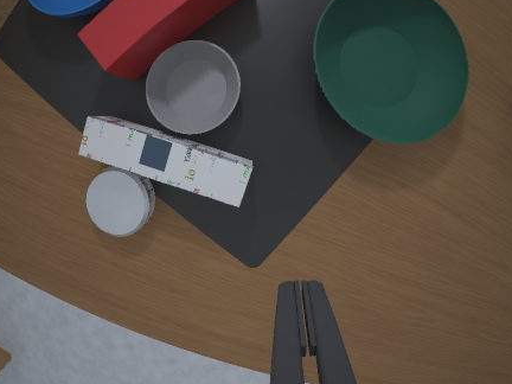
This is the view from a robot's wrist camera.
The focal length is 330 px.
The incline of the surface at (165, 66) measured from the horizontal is 62 deg.
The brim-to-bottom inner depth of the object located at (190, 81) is 2.8cm.
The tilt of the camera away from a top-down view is 12 deg.
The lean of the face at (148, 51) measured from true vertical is 0 deg.
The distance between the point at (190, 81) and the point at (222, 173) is 12.6cm.
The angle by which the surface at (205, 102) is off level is 0 deg.
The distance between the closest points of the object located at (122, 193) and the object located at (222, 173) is 0.7cm.
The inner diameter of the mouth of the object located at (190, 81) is 10.0cm.
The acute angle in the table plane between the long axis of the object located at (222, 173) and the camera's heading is 66 deg.
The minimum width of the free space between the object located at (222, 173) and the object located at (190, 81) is 0.7cm.
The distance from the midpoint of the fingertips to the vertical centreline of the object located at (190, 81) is 12.7cm.
